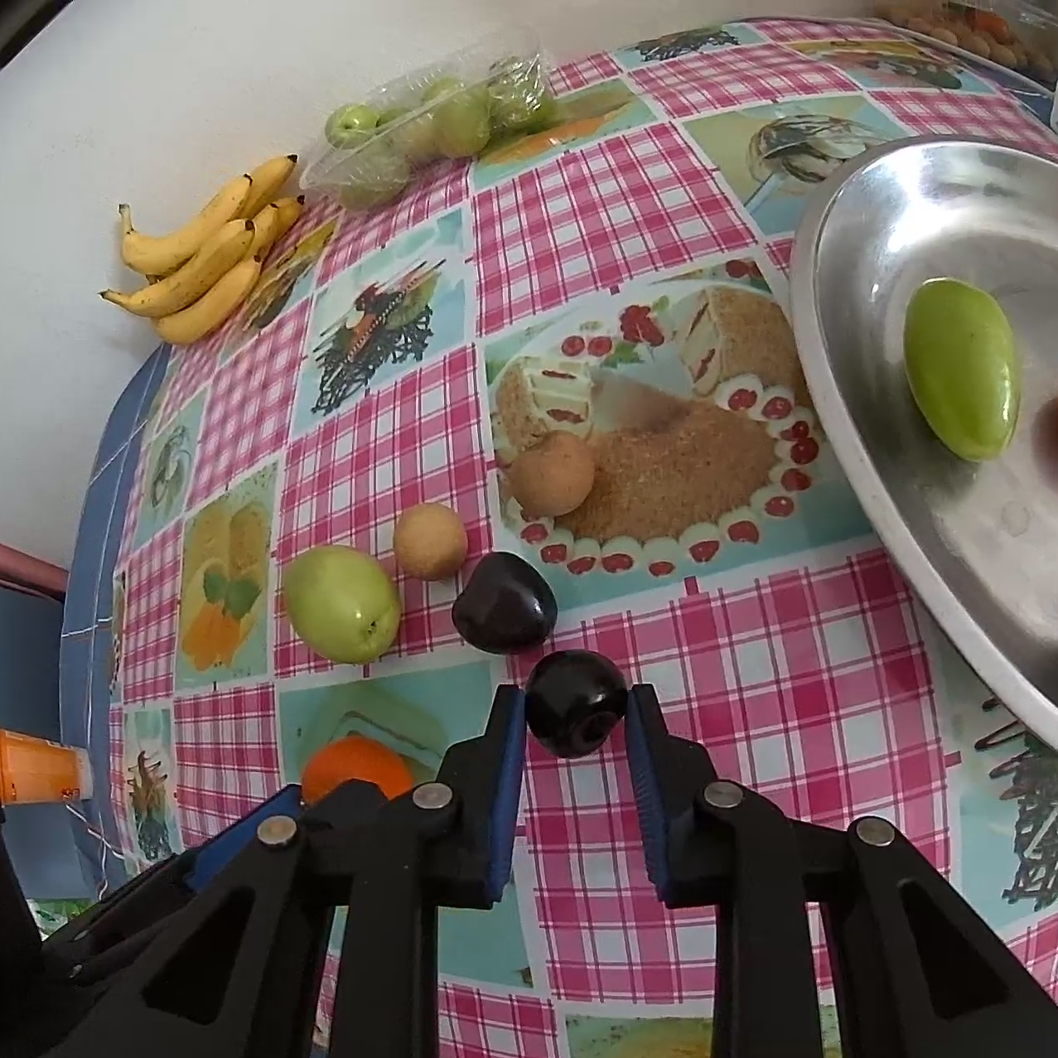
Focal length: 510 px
Which way must the camera pan, right or left, for the metal tray at 844,432 to arrive at the middle of the frame? Right
If a spotlight crossed the photo starting at the right edge, would it light the metal tray at 844,432 after or before lighting the centre? Before
